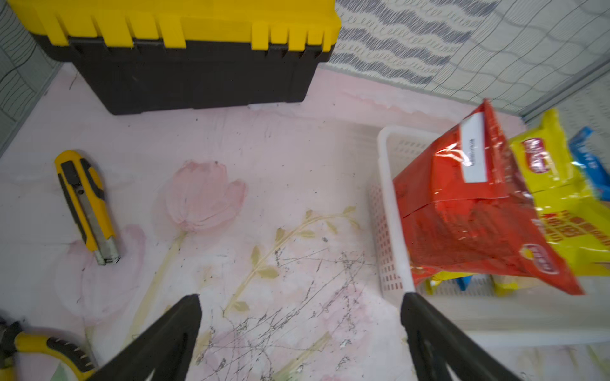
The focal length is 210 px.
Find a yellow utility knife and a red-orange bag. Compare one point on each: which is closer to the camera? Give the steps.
Yellow utility knife: at (79, 177), depth: about 26.7 cm
Red-orange bag: at (471, 224), depth: about 19.8 cm
Depths: 19.8 < 26.7
Closer to the camera: red-orange bag
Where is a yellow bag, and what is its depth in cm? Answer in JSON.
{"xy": [541, 159], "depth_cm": 24.7}
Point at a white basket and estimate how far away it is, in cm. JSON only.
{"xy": [538, 316], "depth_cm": 32.6}
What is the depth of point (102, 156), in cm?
30.2
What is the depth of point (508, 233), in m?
0.181
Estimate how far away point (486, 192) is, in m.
0.206
